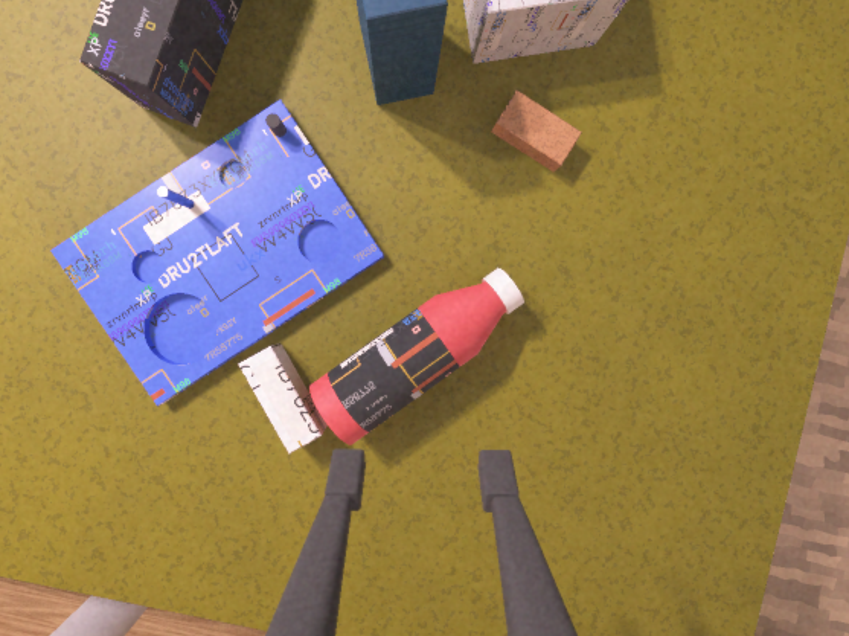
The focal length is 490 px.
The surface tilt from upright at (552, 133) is 90°.
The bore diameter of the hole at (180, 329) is 2 inches.
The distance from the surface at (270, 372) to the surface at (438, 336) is 5 inches.
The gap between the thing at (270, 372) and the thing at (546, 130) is 9 inches.
